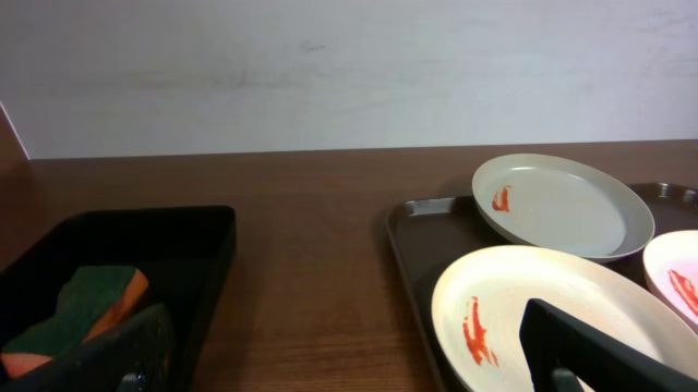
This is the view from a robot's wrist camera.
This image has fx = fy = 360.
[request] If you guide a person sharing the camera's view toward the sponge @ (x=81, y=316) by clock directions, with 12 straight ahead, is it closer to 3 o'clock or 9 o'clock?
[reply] 9 o'clock
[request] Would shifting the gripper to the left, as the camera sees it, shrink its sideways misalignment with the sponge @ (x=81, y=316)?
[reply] yes
